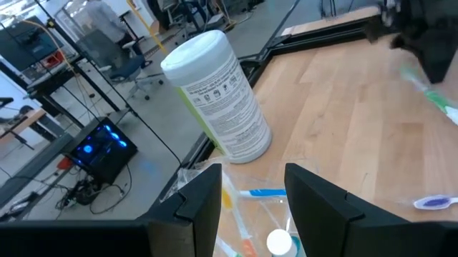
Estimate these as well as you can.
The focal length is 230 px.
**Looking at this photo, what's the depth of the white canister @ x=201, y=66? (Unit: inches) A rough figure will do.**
12 inches.

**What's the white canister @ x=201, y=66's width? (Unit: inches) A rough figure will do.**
4 inches.

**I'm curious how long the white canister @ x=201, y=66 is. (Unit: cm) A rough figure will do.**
22 centimeters.

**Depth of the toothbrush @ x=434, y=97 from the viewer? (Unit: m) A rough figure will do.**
0.35 meters.

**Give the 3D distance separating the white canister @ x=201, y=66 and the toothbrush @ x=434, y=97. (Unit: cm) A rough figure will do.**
35 centimeters.

